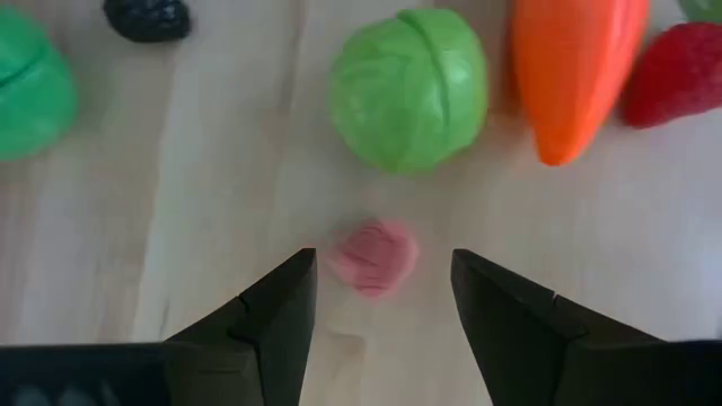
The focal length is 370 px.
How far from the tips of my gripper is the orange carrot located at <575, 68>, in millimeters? Approximately 80 millimeters.
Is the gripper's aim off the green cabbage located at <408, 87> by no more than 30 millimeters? No.
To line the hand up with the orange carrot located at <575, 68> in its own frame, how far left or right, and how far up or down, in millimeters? Right 54 millimeters, up 56 millimeters.
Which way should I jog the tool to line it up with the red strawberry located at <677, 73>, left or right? Right.
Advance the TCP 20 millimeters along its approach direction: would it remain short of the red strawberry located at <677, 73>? Yes.
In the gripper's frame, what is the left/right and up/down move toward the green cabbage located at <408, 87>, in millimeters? Right 3 millimeters, up 50 millimeters.
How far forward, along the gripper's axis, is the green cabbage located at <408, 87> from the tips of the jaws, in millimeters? Approximately 9 millimeters.
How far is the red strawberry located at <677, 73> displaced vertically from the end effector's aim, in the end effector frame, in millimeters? Up 54 millimeters.
